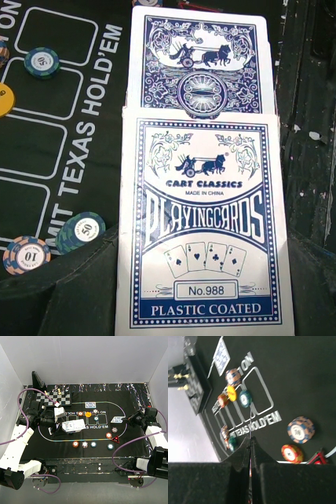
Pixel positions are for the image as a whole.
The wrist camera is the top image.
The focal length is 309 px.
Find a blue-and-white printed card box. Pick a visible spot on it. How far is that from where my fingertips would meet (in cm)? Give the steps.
Where the fingertips would meet: pixel (204, 228), depth ≈ 14.9 cm
Blue-and-white printed card box: pixel (202, 236), depth ≈ 11.1 cm
Forward = object depth − fingertip depth = 11.1 − 14.9 = -3.8 cm
Right of the fingertips ≈ 0.0 cm
Down from the fingertips ≈ -0.2 cm
Total distance = √(forward² + right² + down²) = √((-3.8)² + 0.0² + (-0.2)²) = 3.8 cm
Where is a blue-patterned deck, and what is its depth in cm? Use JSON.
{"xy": [199, 63], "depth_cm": 13.2}
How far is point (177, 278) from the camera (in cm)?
10.6
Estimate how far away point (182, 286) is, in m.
0.105
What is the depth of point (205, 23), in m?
0.138
